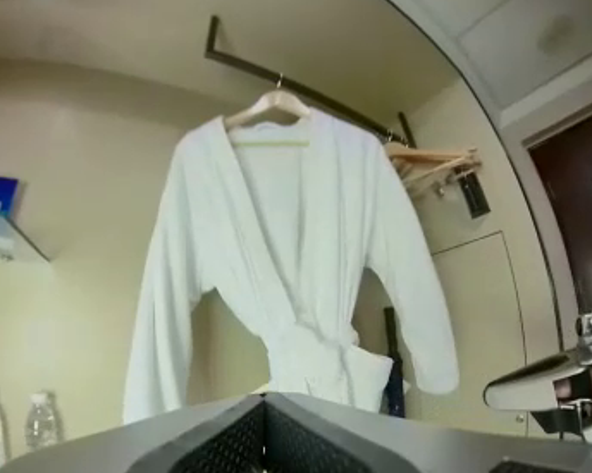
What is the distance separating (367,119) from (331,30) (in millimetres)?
296

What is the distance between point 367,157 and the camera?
570 millimetres

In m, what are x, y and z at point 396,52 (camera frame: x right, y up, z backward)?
(0.344, 0.616, -0.771)

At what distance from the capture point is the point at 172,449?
53mm

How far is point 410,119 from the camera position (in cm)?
104.1

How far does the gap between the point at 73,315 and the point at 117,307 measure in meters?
0.100

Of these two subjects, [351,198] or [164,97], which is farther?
[164,97]

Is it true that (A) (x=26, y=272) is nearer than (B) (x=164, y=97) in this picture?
Yes

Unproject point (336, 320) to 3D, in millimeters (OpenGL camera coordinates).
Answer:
(73, -148, -444)

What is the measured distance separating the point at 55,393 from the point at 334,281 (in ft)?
2.011

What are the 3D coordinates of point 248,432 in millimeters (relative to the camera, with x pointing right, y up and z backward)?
(-16, -73, -80)

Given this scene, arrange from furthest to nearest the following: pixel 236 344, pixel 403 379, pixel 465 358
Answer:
pixel 403 379 > pixel 465 358 > pixel 236 344

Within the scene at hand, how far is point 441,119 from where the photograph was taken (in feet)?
3.038

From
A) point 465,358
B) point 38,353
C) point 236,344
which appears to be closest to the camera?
point 38,353

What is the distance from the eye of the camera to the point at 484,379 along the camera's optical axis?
0.643 meters

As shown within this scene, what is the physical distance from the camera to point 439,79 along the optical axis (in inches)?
34.39

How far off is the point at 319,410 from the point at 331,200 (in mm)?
463

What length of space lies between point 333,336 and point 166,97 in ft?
2.842

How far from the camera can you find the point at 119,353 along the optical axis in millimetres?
445

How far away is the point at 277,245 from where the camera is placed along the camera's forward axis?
492 millimetres

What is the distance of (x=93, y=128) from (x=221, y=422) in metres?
0.825

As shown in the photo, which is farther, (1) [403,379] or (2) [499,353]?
(1) [403,379]

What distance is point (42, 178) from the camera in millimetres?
461
